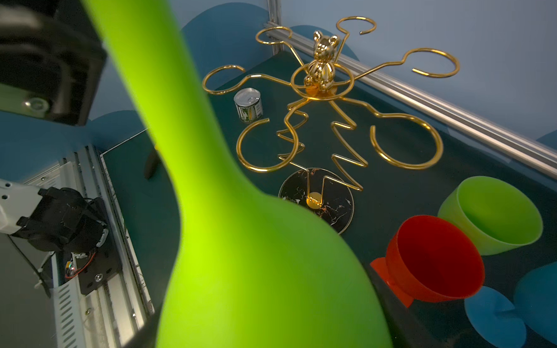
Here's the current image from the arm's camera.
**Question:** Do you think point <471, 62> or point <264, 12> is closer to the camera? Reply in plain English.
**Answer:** Between point <471, 62> and point <264, 12>, the one closer to the camera is point <471, 62>.

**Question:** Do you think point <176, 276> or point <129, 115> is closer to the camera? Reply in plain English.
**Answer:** Between point <176, 276> and point <129, 115>, the one closer to the camera is point <176, 276>.

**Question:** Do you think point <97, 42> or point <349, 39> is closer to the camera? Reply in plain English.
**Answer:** Between point <97, 42> and point <349, 39>, the one closer to the camera is point <97, 42>.

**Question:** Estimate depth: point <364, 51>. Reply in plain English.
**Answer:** In this image, the depth of point <364, 51> is roughly 23.0 inches.

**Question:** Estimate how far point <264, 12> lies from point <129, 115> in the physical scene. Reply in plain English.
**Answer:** The real-world distance between point <129, 115> and point <264, 12> is approximately 22.0 inches.

